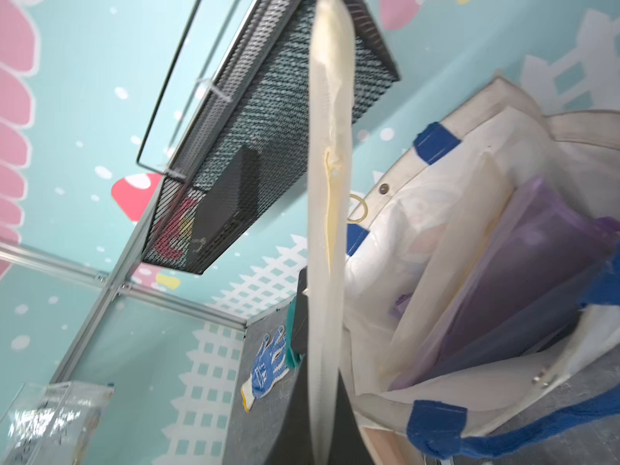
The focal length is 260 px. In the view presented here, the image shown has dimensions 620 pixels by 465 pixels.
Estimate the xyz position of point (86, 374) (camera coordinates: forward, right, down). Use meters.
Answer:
(0.678, -0.549, 0.327)

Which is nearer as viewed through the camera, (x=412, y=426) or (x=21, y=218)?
(x=412, y=426)

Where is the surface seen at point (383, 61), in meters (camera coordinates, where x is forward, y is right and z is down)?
(0.170, 0.050, -0.107)

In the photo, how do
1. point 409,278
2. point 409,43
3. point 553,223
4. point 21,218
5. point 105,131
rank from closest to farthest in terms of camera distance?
point 553,223 → point 409,43 → point 409,278 → point 105,131 → point 21,218

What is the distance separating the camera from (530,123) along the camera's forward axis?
0.23 metres

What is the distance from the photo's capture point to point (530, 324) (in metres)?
0.23

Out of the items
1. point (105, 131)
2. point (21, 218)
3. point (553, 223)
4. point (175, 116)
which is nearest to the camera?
point (553, 223)

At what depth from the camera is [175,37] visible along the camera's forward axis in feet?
1.09

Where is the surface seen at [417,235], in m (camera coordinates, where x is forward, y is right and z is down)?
(0.356, 0.150, 0.004)

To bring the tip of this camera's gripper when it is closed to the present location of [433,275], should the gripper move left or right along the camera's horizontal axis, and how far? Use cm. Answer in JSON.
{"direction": "right", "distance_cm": 12.3}

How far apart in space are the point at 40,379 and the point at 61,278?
225mm

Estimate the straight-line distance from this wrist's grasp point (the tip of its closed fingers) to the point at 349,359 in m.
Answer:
0.18

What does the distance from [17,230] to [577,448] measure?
1057 millimetres

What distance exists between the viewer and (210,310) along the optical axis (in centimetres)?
92.4

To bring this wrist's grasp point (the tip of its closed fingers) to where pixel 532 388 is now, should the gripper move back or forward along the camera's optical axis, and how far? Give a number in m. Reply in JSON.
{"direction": "forward", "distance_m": 0.054}

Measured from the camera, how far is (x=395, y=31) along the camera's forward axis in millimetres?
302

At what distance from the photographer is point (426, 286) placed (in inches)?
10.32

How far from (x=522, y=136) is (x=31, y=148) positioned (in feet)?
2.43

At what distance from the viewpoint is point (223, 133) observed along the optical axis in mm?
365

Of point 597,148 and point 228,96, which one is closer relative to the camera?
point 597,148

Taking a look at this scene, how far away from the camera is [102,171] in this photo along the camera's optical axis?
506 millimetres

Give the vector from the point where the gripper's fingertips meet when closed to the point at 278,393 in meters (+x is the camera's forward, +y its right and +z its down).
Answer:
(0.556, -0.081, 0.320)

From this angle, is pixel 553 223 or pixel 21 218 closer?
pixel 553 223

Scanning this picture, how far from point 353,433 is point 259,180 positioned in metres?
0.28

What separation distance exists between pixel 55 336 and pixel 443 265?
0.89 m

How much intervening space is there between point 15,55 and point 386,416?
60.0 cm

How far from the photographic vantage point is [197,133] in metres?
0.38
